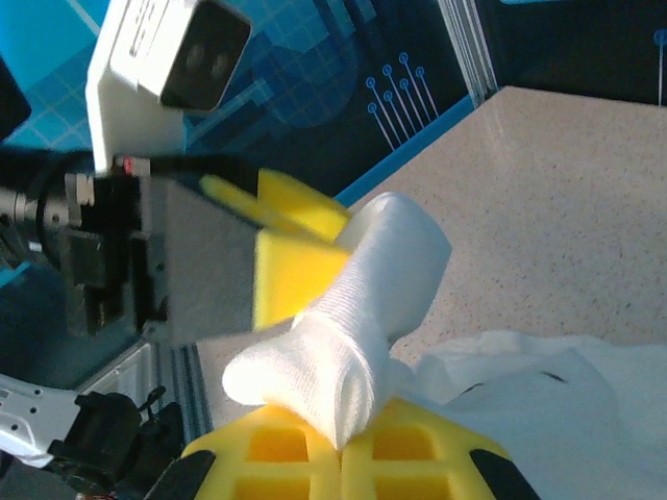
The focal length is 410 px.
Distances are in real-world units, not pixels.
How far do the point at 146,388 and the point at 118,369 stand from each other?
0.117 metres

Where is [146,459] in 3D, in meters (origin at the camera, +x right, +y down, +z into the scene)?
(-0.210, 0.229, 0.449)

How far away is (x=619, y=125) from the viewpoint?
0.523 meters

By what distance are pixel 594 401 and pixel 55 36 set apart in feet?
2.377

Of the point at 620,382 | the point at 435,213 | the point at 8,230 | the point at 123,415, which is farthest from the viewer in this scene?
the point at 435,213

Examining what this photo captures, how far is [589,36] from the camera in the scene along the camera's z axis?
0.544 m

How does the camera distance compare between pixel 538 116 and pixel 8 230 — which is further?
pixel 538 116

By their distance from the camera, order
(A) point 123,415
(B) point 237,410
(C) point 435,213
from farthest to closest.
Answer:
(C) point 435,213, (B) point 237,410, (A) point 123,415

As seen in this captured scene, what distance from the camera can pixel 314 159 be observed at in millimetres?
734

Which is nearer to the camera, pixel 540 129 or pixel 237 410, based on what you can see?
pixel 237 410

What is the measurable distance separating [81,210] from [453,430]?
134 millimetres

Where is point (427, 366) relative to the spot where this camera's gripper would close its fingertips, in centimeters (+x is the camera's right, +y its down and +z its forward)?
(9.4, 8.1, 32.6)

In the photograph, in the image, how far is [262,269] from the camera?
12.6 centimetres

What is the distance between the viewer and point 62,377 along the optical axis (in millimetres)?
732

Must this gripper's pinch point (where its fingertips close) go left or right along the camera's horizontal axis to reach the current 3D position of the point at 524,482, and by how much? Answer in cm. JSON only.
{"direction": "right", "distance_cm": 2.4}

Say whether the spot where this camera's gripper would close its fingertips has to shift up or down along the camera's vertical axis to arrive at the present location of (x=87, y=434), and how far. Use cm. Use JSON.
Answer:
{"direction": "down", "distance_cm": 14.7}

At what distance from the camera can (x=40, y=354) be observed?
69.9 cm

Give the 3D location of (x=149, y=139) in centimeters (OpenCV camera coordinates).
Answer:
(-7.7, -4.8, 16.9)

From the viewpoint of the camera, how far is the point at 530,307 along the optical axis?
16.28 inches

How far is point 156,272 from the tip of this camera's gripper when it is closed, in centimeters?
8.6

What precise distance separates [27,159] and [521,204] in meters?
0.504

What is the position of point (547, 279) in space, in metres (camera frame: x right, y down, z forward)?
(0.223, 0.027, 0.425)

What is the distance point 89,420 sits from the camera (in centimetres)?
41.3

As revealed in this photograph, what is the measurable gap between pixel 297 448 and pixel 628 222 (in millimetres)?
477

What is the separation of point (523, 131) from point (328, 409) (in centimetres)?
65.4

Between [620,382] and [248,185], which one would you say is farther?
[620,382]

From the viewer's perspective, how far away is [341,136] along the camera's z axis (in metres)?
0.735
